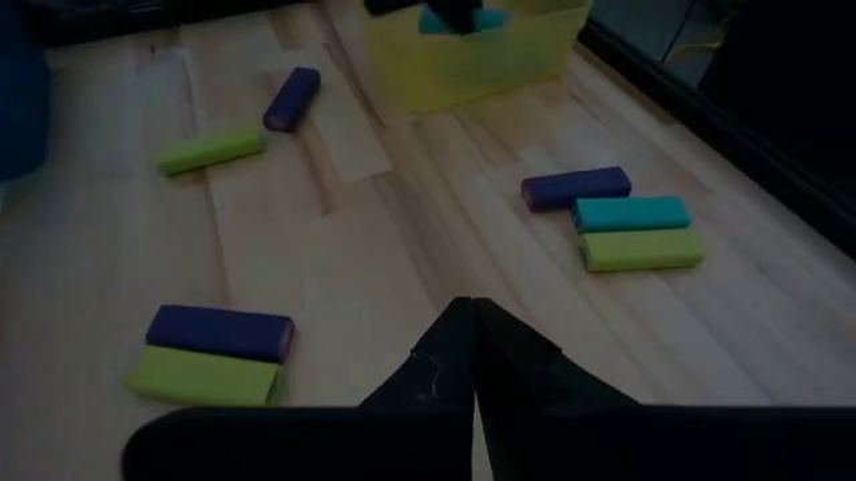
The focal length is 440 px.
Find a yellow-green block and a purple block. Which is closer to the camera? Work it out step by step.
Yellow-green block: at (644, 249), depth ≈ 27.6 cm
Purple block: at (292, 100), depth ≈ 36.7 cm
Compare the depths: 27.6 < 36.7
Closer to the camera: yellow-green block
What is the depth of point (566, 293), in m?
0.27
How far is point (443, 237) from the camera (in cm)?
29.7
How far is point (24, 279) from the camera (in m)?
0.27
